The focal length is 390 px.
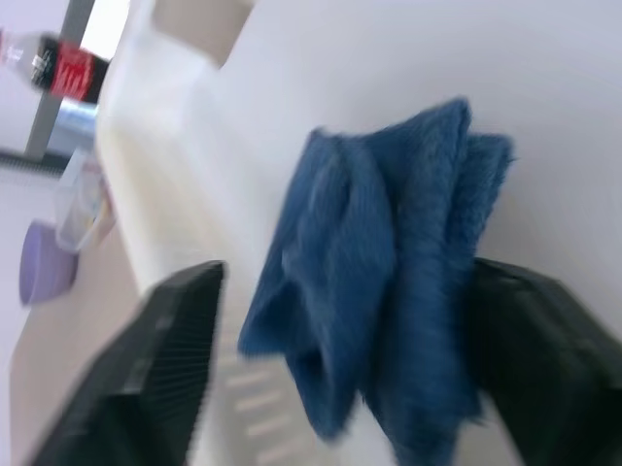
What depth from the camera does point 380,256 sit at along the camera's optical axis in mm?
80

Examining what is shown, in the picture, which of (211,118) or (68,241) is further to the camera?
(68,241)

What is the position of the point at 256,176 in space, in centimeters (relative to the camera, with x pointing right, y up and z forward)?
(-2.8, 3.2, 21.4)

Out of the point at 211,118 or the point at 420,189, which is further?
the point at 211,118

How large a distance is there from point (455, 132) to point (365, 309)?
44 millimetres

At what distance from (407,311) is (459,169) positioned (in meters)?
0.03

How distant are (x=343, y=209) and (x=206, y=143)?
6.98 inches

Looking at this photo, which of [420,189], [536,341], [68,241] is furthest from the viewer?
[68,241]

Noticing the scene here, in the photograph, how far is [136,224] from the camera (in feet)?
0.64

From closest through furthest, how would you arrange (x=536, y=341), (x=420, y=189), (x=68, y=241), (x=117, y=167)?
(x=536, y=341)
(x=420, y=189)
(x=117, y=167)
(x=68, y=241)

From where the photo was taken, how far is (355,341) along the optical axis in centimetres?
8.0

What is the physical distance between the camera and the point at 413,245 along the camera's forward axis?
82mm

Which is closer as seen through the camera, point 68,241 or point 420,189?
point 420,189

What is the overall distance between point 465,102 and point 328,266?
49 millimetres

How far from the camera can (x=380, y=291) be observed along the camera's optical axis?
0.263ft

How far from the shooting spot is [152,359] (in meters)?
0.06

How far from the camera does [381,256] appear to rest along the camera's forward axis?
8.0cm

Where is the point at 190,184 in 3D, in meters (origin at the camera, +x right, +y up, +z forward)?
(-0.067, 0.028, 0.225)

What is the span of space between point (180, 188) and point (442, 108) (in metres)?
0.17

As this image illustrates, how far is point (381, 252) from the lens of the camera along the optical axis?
3.15 inches

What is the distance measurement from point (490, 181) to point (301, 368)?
64 mm

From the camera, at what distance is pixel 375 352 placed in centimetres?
8.3

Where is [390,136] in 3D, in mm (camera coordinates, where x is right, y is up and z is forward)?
(22, 25, 98)
